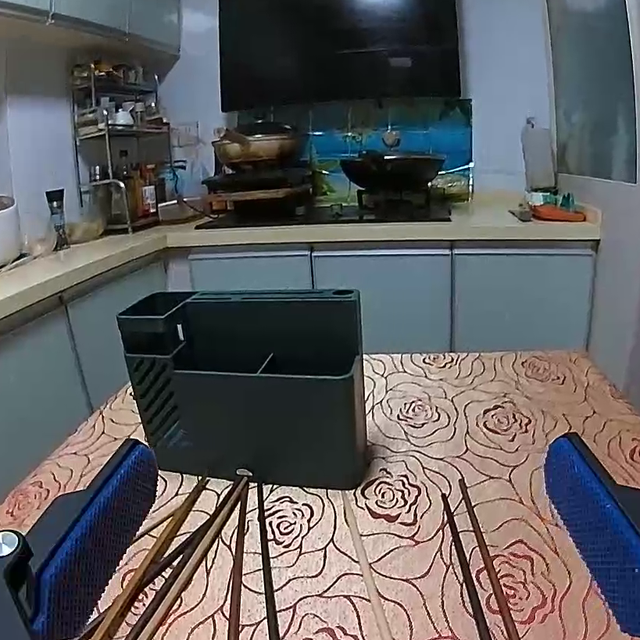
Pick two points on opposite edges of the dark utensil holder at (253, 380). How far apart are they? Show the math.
Physical size ≈ 16.0 cm
Edges: (241, 292), (242, 467)
Size in the image = sqrt((242 - 241)^2 + (467 - 292)^2) = 175 px
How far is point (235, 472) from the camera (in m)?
0.425
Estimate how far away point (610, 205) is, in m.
1.024
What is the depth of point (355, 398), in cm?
39.4
